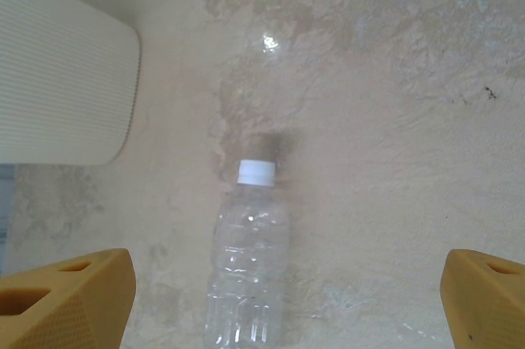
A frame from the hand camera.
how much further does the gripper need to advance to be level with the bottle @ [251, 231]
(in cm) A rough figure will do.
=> 16 centimeters
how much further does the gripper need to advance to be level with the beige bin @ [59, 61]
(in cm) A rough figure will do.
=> 33 centimeters
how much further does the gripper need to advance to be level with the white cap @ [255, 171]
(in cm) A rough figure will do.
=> 19 centimeters
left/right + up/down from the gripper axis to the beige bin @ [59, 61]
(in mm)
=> left 248 millimeters, down 44 millimeters
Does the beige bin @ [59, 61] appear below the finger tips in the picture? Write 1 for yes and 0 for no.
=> 0
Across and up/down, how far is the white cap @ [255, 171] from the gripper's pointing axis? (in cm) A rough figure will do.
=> left 3 centimeters, down 10 centimeters
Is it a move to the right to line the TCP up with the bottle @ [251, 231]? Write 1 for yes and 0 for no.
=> 0
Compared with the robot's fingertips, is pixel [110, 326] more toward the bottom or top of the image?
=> bottom
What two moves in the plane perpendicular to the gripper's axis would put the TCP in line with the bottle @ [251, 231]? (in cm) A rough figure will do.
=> left 3 centimeters, down 13 centimeters
